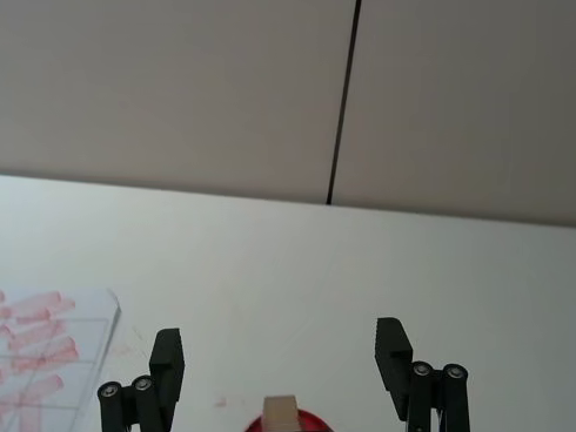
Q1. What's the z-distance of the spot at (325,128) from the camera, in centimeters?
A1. It's roughly 39.0 cm from the lens.

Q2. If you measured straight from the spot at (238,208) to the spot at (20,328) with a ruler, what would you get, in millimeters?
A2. Best guess: 201 mm.

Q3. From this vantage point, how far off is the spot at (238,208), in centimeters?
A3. Approximately 42.8 cm.

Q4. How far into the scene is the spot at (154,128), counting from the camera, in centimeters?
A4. Approximately 41.1 cm.

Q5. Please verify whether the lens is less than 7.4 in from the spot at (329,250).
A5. no

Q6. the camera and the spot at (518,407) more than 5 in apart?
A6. yes

